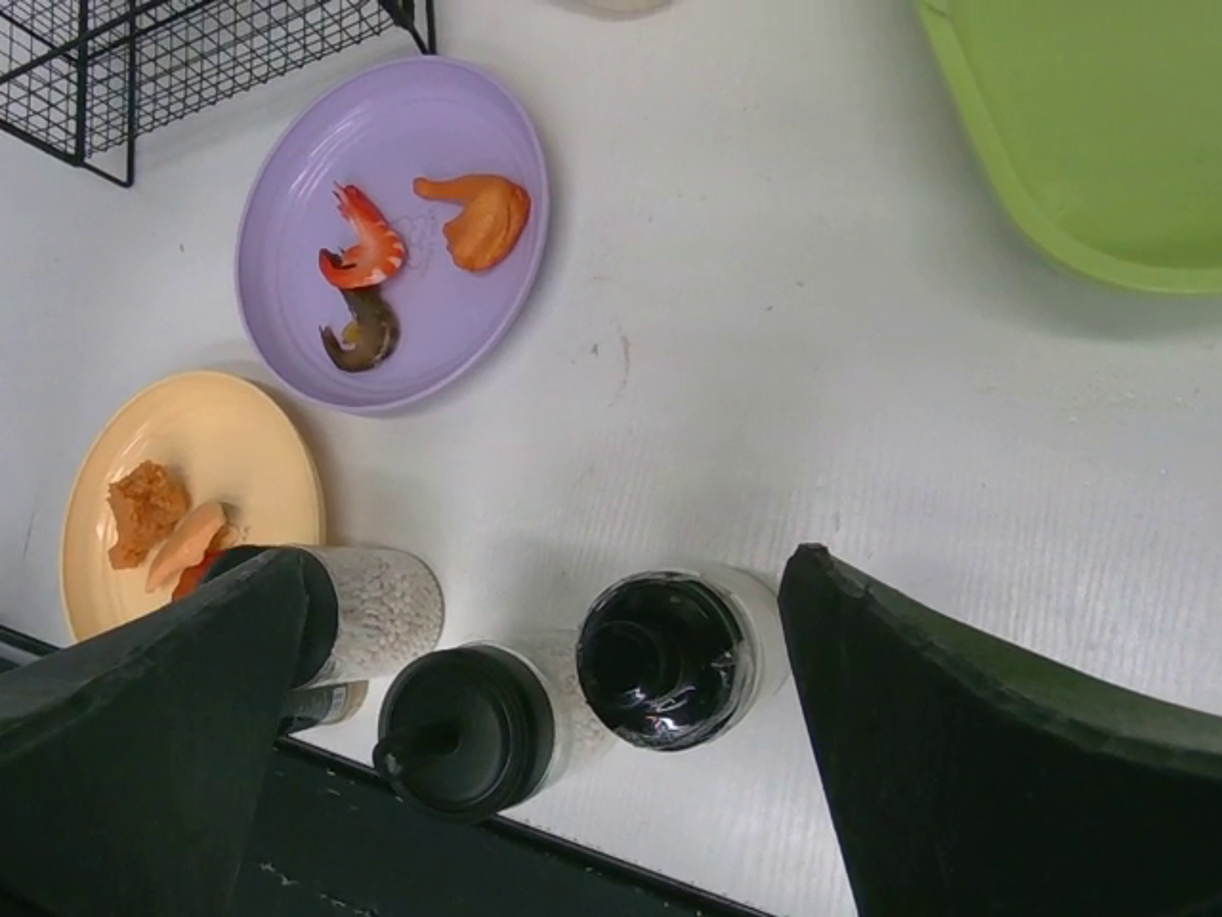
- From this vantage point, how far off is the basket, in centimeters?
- 55 cm
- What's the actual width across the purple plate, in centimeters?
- 20 cm
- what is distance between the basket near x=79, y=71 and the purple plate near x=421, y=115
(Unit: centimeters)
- 27 cm
